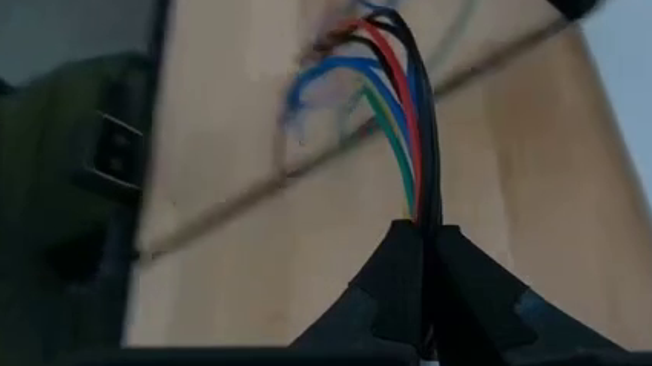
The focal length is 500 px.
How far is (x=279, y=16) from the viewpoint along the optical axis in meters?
0.392

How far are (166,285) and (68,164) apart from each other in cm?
10.1

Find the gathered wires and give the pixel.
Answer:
(418, 196)

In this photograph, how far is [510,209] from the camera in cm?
27.1

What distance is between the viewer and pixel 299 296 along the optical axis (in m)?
0.302

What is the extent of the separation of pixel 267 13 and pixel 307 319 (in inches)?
9.50

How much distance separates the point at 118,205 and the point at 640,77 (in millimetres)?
356

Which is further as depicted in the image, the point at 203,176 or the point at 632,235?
the point at 203,176

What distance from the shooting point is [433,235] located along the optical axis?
9.7 cm

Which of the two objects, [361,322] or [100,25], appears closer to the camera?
[361,322]

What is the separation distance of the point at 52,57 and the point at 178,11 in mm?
1724

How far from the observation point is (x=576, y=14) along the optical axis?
0.651 feet

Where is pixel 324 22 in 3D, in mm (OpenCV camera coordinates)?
(-1, -121, 372)

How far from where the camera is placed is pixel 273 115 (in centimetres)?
36.0

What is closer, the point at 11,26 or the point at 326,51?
the point at 326,51

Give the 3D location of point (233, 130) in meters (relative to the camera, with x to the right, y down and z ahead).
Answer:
(-0.066, -0.038, 0.369)

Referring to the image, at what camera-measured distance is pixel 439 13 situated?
13.22 inches

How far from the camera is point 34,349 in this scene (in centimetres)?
69.1
